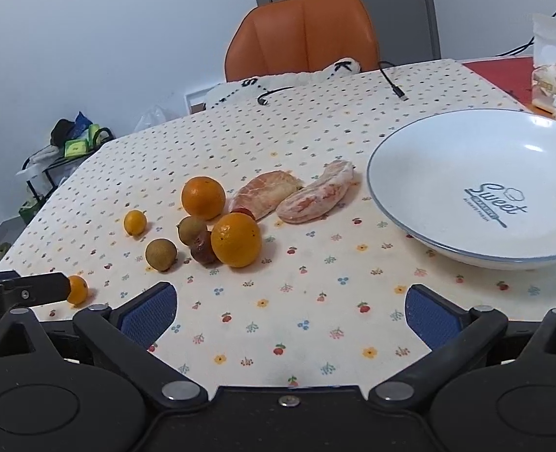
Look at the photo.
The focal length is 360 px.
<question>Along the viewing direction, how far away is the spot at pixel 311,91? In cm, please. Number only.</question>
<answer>59.0</answer>
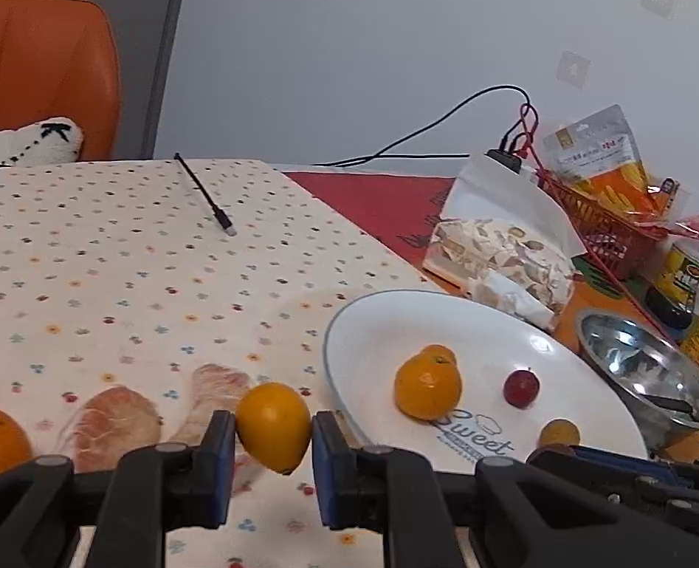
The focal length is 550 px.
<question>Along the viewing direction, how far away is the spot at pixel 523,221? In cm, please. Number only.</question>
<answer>48.5</answer>
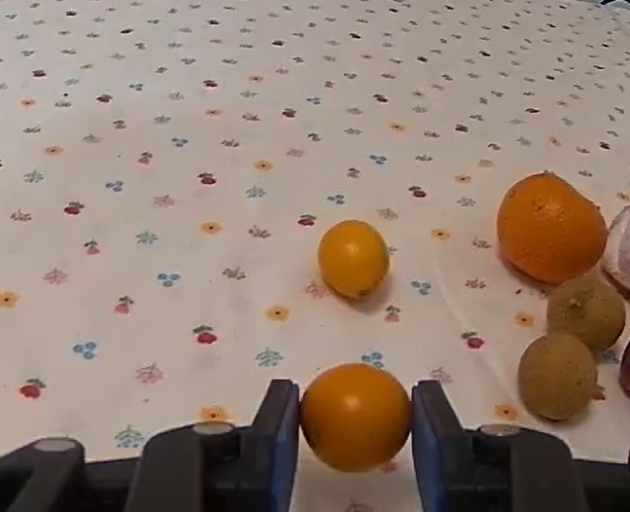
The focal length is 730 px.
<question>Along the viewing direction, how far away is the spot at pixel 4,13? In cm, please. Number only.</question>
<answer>39.7</answer>
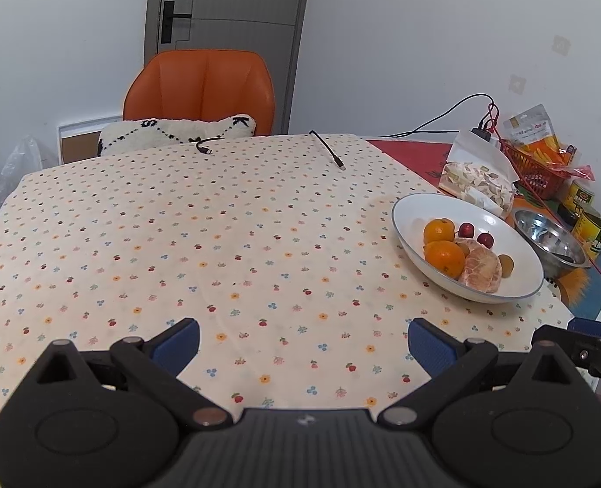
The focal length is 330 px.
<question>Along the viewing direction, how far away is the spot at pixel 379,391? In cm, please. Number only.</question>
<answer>22.0</answer>
